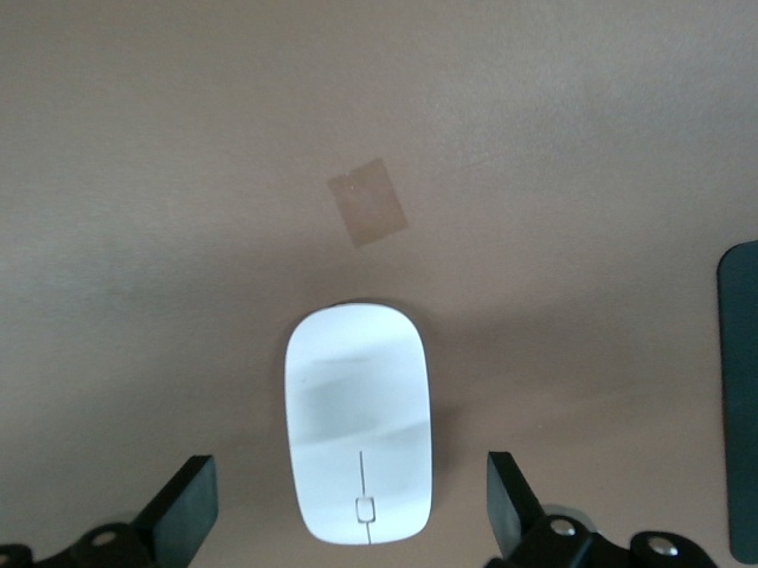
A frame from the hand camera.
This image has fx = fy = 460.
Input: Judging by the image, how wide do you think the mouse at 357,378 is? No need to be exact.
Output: My estimate is 0.06 metres.
